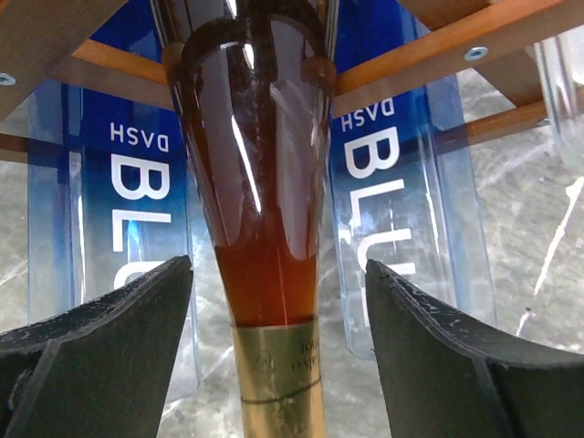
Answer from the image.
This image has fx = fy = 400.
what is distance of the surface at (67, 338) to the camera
73 millimeters.
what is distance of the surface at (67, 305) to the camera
159 millimeters.
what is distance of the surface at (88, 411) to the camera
76 millimeters.
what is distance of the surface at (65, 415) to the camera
68 millimeters.
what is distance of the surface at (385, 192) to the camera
186 millimeters.
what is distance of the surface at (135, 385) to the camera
98 millimeters.
